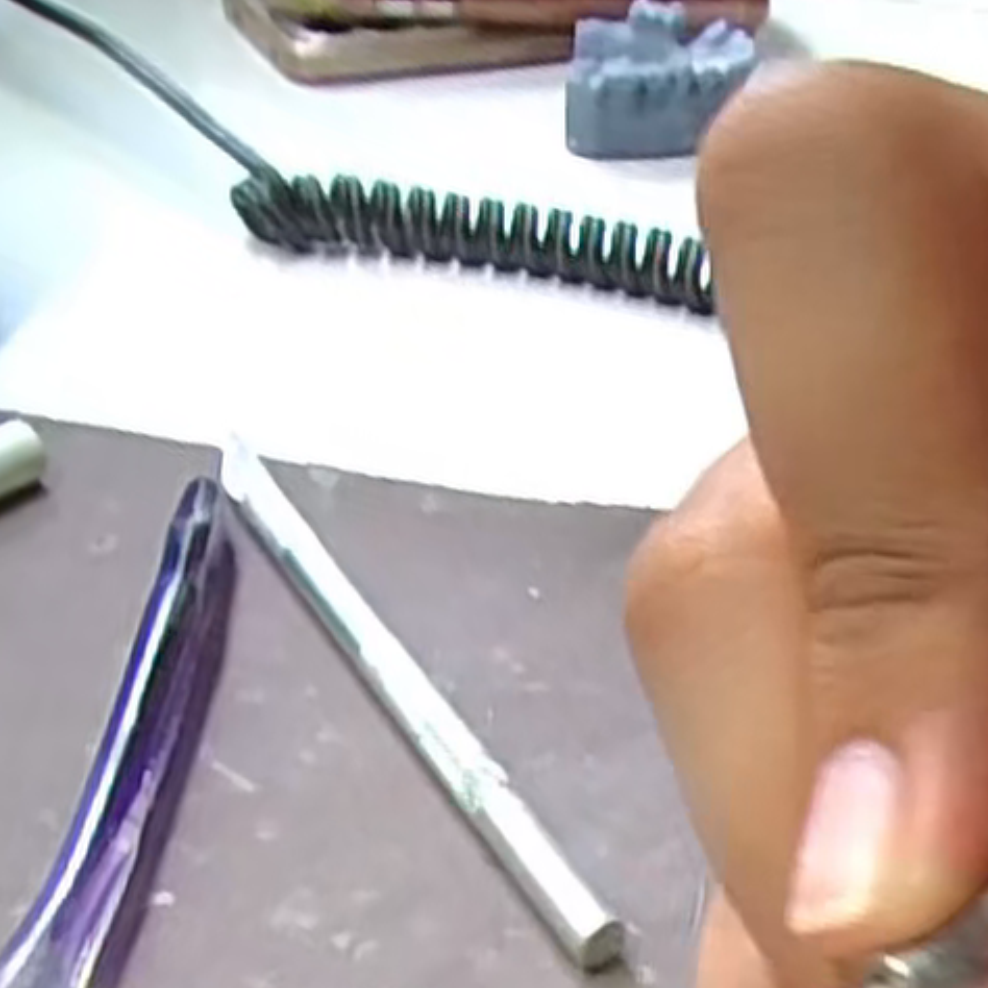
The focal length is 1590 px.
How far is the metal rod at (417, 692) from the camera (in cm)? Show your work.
Opposite edges: (220, 446), (617, 962)
Actual size ≈ 10.3 cm
Size in the image = √((617 − 220)² + (962 − 446)²) = 651 px
Distance from the camera = focal length × actual size ÷ size in the image = 1590 × 10.3 ÷ 651 = 25.2 cm
